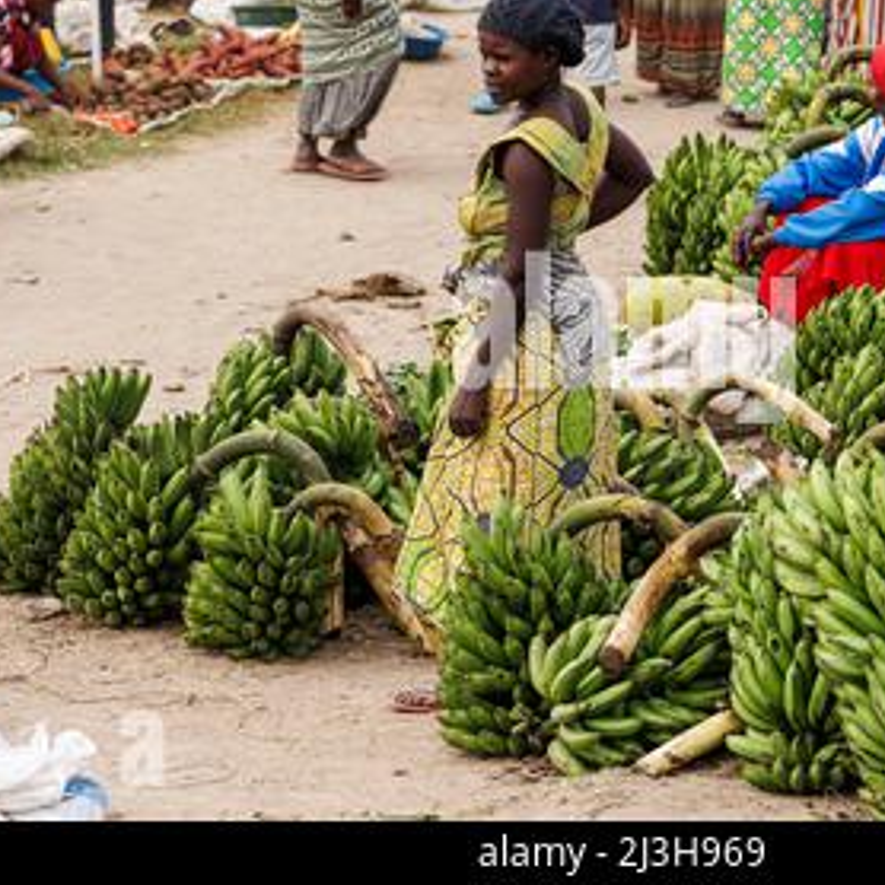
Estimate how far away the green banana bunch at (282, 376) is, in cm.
756.1
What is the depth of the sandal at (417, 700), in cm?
632.2
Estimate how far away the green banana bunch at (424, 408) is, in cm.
742.6
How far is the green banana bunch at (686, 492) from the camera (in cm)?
693.6
